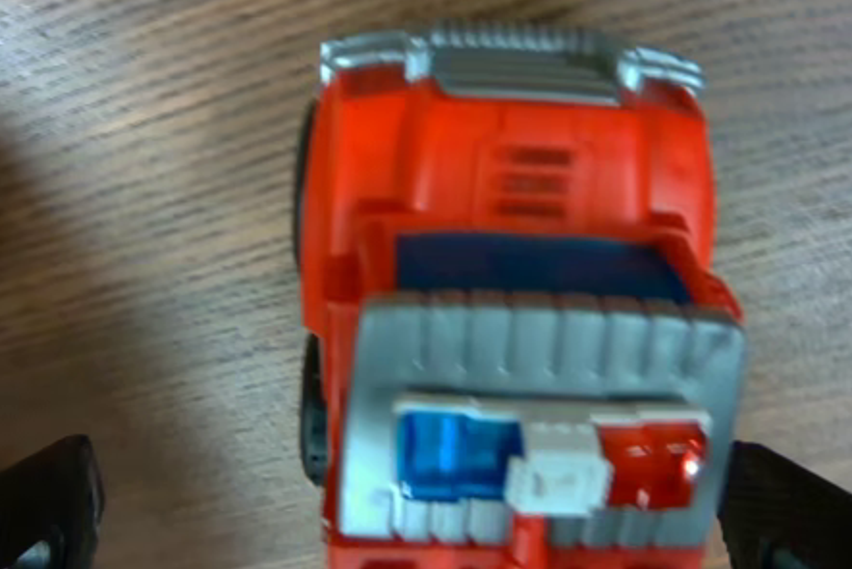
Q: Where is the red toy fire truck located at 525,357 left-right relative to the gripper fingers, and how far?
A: Right 1.1 centimeters
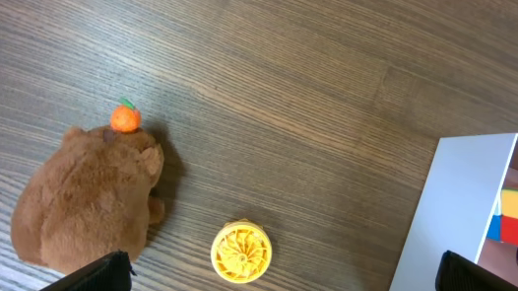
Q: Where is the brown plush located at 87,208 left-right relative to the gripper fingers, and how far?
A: Left 12.4 centimeters
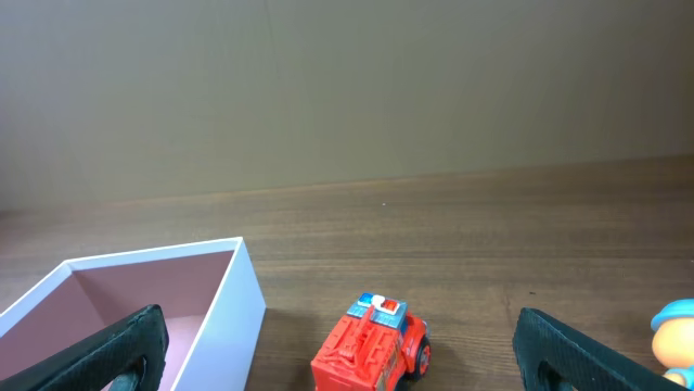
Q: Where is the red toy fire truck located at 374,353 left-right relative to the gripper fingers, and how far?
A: Right 2.0 centimeters
